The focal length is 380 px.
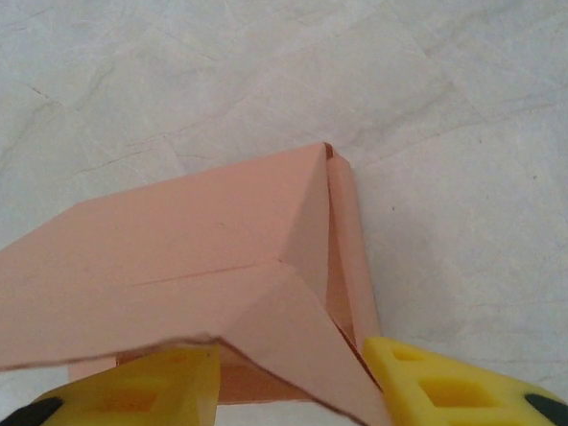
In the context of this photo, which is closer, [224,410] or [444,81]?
[444,81]

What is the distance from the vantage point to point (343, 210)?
187 mm

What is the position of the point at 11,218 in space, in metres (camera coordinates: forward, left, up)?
(0.277, 0.202, -0.004)

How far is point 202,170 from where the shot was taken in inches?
9.13

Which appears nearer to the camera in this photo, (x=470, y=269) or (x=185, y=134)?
(x=470, y=269)

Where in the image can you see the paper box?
(192, 243)

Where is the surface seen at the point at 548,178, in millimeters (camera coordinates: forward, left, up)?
(178, -126, 16)

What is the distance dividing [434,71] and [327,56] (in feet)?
0.19

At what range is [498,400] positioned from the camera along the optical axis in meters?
0.06

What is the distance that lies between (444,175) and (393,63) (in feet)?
0.21

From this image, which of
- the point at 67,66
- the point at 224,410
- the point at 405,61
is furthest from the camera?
the point at 67,66

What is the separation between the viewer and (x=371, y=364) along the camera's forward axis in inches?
3.16

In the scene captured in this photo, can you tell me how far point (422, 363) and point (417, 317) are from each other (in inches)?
4.95

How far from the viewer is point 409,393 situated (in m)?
0.06

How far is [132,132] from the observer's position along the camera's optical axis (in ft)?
0.82

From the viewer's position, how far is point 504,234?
182 millimetres

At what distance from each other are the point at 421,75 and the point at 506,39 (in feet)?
0.14

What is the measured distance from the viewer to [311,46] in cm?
21.6
